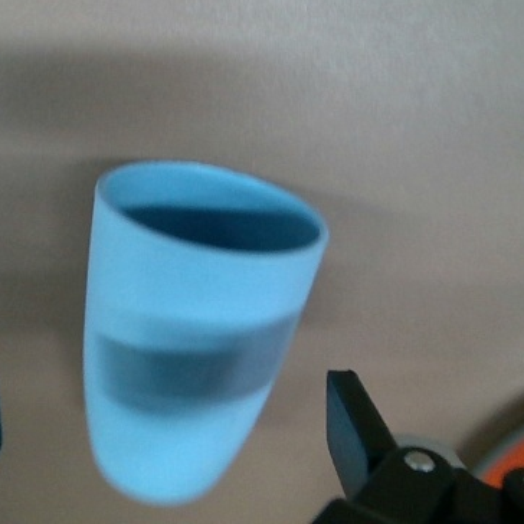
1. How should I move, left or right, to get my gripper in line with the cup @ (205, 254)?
Horizontally, the cup @ (205, 254) is offset from the gripper to the right.
